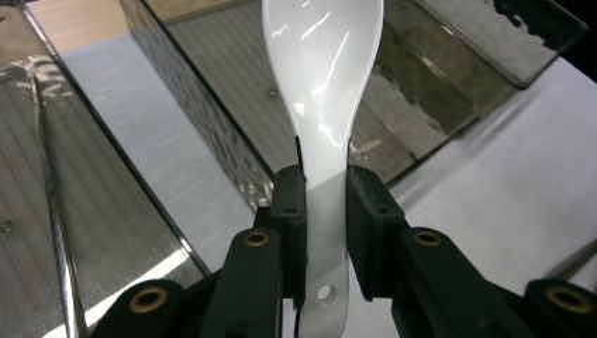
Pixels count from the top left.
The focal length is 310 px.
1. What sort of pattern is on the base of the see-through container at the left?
Parallel lines or ridges
2. checking depth order, the surface at (173,178) or the point at pixel (320,106) nearer the camera?
The point at pixel (320,106), it seems.
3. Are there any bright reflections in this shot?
Yes, light glints off several shiny surfaces.
4. What's the distance to the thin metal rod at pixel (62,252) from the camera position?
It's 18.5 cm away.
5. Check whether the distance from the camera to the surface at (255,238) is below 10 cm. Yes or no?
Yes.
6. Roughly how far is the point at pixel (320,106) from the thin metal rod at pixel (62,252) in the actual scene?
Roughly 19.1 cm in a straight line.
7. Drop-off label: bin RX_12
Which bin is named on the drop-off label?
Bin RX_12
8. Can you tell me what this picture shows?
A black two-fingered gripper holds a white spoon by its handle above clear, smoky plastic containers on a pale surface.
